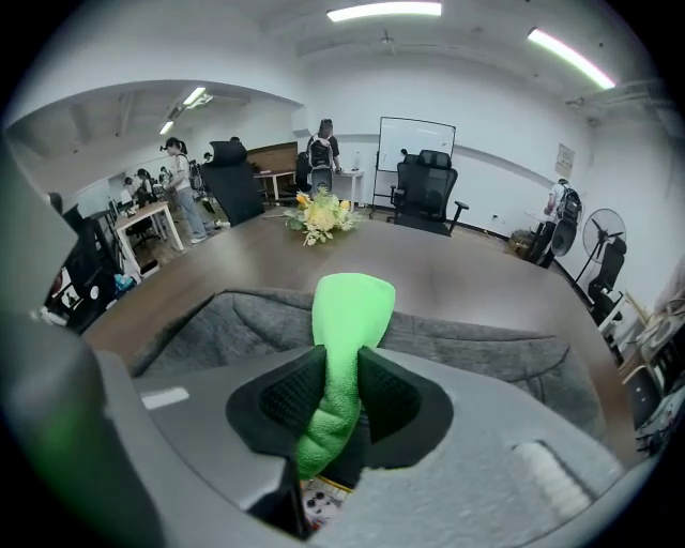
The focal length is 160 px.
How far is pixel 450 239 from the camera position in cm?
44.1

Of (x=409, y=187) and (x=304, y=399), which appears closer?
(x=304, y=399)

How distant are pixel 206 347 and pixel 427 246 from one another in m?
0.466

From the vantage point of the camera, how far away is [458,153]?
206.3 centimetres

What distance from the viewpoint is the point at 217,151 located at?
2.309 feet

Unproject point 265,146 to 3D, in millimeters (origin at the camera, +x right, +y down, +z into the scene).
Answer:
(-1907, -2996, 3181)

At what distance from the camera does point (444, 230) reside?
1.341 meters

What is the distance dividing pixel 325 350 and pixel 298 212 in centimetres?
43.8

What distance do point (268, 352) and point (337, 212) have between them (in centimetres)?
37.3

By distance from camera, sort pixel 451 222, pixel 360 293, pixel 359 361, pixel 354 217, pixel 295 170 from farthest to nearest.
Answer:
pixel 295 170
pixel 451 222
pixel 354 217
pixel 360 293
pixel 359 361

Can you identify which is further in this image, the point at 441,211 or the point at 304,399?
the point at 441,211

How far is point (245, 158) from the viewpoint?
0.987 meters

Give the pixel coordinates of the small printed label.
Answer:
(321, 502)

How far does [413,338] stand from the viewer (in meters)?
0.129

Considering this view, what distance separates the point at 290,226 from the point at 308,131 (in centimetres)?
338.7

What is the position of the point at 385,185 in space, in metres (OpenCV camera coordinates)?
(0.764, -1.515, 2.727)

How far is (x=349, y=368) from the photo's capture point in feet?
0.310

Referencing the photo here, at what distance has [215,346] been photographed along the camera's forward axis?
121 millimetres
